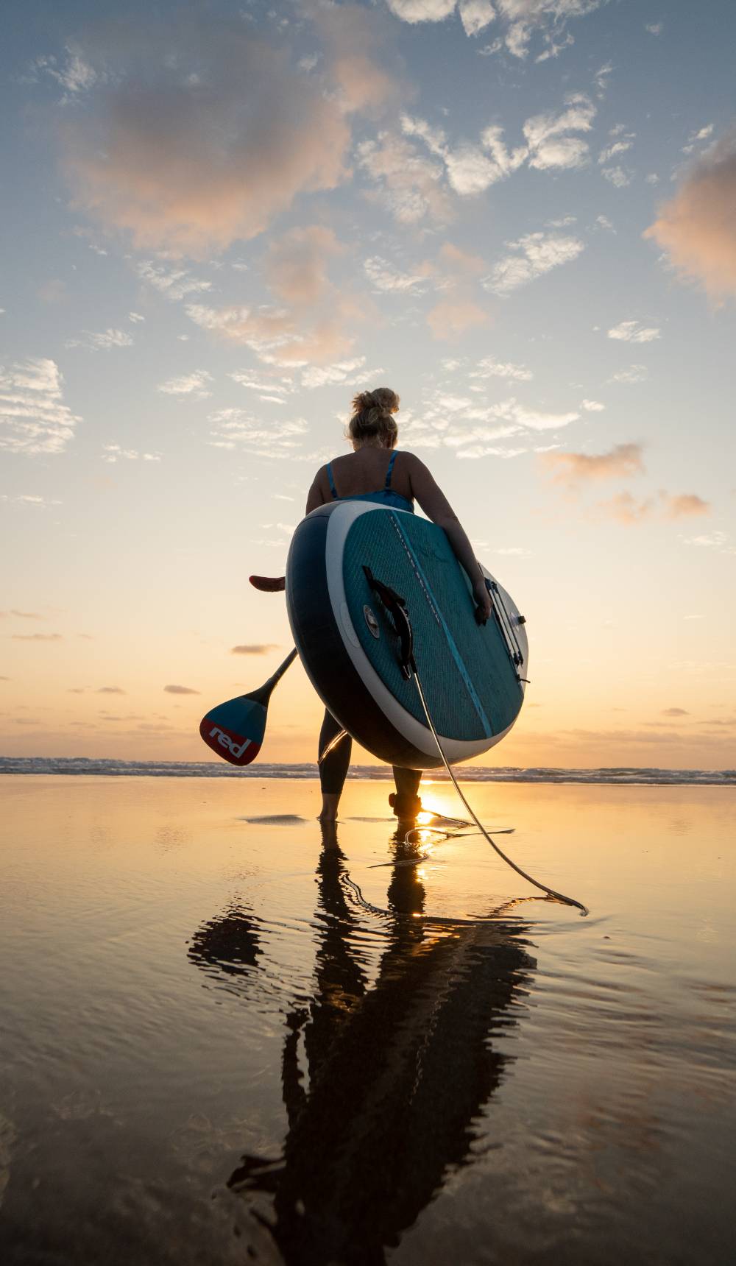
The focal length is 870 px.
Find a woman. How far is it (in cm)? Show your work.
Pixel: (388, 490)
Edges: (331, 821), (388, 388)
Apparent size = √((388 - 331)² + (821 - 388)²) = 437 px
True size ≈ 158.6 cm
Distance = focal length × true size / apparent size = 870 × 158.6 / 437 = 315.7 cm
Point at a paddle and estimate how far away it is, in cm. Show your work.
Pixel: (241, 720)
Edges: (217, 754), (295, 648)
Apparent size = √((295 - 217)² + (754 - 648)²) = 132 px
True size ≈ 49.8 cm
Distance = focal length × true size / apparent size = 870 × 49.8 / 132 = 328.2 cm
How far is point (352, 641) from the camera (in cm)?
229.7
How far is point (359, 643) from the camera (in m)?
2.30
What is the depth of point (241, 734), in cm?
327.1
